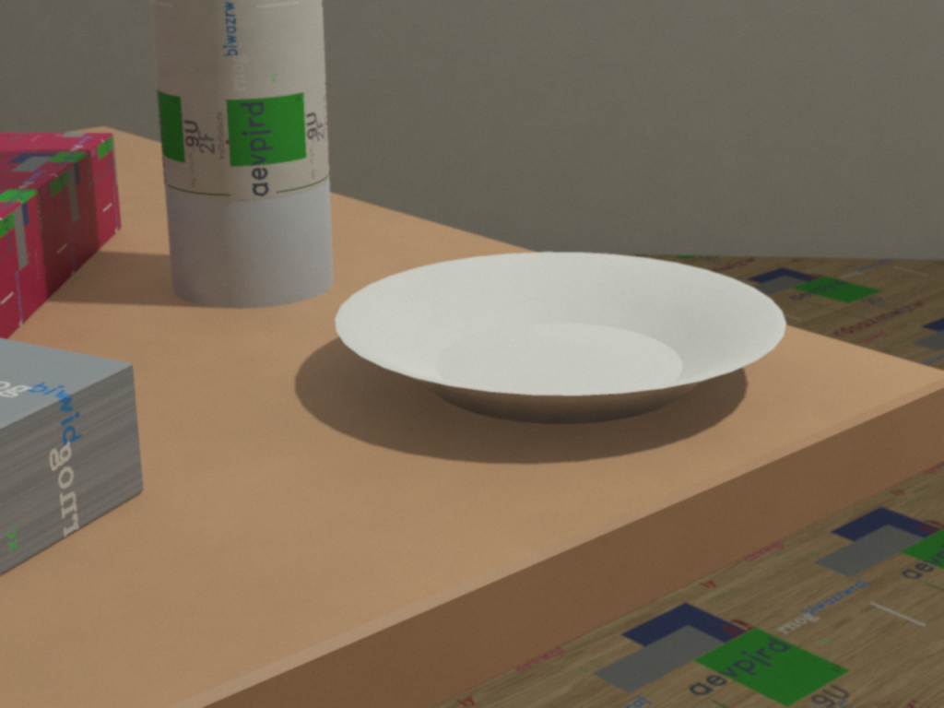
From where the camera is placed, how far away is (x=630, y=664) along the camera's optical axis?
1.820m

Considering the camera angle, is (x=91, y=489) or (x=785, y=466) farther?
(x=785, y=466)

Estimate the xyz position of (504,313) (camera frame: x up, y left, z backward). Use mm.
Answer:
(14, -11, -558)

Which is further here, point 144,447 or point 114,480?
point 144,447

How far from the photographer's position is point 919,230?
3262mm

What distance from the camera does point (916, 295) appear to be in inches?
120.49

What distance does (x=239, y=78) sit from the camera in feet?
1.841

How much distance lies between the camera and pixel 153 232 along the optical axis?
686mm

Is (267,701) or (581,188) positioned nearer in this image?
(267,701)

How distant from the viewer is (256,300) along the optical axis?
1.930 ft

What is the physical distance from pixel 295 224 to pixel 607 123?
2717 millimetres

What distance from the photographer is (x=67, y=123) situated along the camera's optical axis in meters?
3.360

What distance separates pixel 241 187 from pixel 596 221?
2774 mm

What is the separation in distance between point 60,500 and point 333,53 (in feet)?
9.586

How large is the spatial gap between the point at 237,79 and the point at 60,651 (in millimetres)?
255

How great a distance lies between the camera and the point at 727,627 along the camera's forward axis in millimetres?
1895

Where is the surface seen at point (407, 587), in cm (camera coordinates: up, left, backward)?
(-5.5, 1.5, -38.8)
